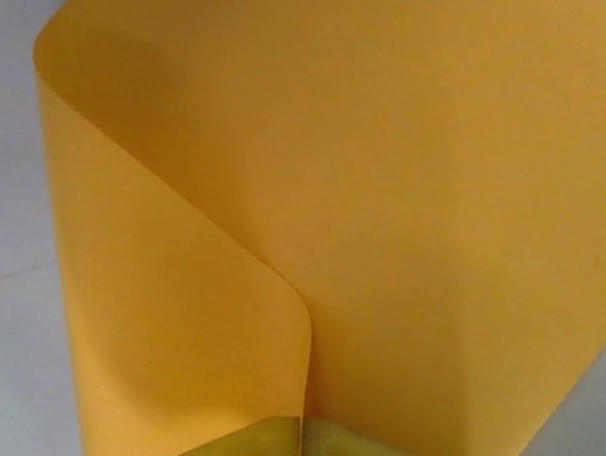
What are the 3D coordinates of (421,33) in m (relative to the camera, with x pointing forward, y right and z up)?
(0.089, 0.016, 0.027)

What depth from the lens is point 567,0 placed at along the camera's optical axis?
81mm

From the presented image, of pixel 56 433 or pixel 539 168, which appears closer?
pixel 539 168

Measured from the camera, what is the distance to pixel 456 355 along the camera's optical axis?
87 millimetres

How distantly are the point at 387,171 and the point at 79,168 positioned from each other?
0.058 m

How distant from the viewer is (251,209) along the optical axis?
10.1cm

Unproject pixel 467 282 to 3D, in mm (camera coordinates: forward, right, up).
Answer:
(87, 22, -7)

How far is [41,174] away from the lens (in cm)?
12.0

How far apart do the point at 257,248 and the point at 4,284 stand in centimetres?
5.8

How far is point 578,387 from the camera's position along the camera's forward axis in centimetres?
8.1

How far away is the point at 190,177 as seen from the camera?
0.346 ft

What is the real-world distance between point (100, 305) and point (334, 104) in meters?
0.055

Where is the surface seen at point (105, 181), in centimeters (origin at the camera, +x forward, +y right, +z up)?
(11.3, -3.5, 0.8)

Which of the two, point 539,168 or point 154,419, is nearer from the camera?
point 539,168

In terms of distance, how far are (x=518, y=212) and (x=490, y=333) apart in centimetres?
1.6

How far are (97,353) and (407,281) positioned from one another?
0.193 ft

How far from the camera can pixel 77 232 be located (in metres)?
0.116

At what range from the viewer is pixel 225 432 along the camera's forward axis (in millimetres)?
103

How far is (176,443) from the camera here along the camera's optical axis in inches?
4.22

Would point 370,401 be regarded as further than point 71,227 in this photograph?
No
